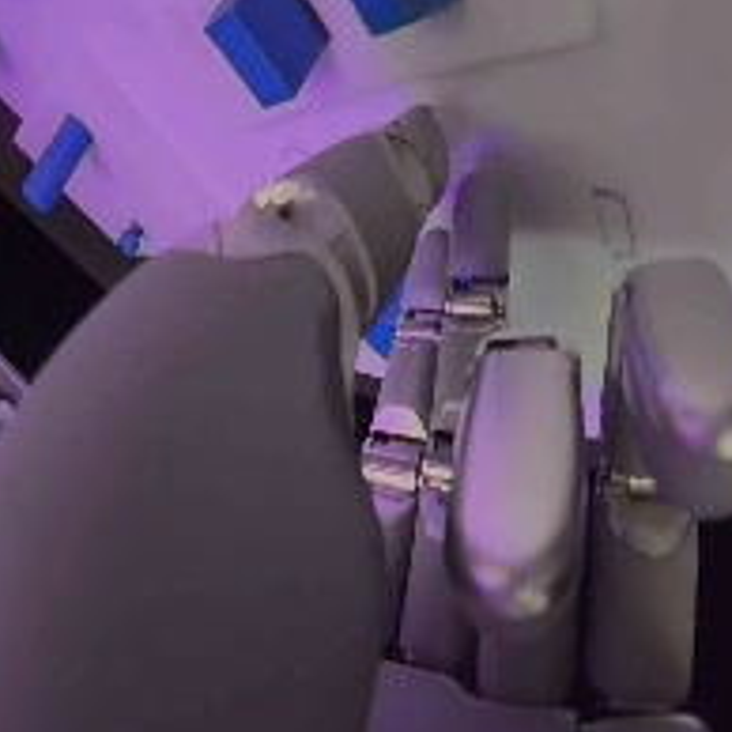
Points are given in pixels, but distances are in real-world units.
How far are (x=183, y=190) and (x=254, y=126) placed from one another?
0.279 feet

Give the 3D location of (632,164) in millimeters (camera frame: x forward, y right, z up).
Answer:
(104, 60, 35)

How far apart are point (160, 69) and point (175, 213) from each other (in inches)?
3.57

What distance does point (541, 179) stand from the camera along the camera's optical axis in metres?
0.122

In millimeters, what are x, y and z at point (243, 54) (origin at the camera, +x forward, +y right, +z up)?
(99, -25, 53)

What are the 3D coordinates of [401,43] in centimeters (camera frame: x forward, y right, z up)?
(10.2, 0.9, 5.5)

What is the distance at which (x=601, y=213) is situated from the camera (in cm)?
12.0

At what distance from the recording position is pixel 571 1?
80 millimetres

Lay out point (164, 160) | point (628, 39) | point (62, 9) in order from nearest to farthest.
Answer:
point (628, 39) < point (62, 9) < point (164, 160)

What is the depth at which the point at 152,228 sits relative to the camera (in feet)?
0.893

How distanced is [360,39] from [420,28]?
15mm

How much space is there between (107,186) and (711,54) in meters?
0.270

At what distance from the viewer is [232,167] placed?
0.627ft

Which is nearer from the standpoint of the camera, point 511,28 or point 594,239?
point 511,28

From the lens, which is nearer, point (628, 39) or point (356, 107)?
point (628, 39)

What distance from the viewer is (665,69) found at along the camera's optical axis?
3.24 inches

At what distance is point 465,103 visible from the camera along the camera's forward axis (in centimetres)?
11.5

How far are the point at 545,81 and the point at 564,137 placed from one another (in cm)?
1.3

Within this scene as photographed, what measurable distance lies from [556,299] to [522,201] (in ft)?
0.122

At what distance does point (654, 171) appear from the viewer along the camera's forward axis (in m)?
0.102

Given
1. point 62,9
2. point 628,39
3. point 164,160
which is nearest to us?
point 628,39

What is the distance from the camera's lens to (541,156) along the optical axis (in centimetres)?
11.6
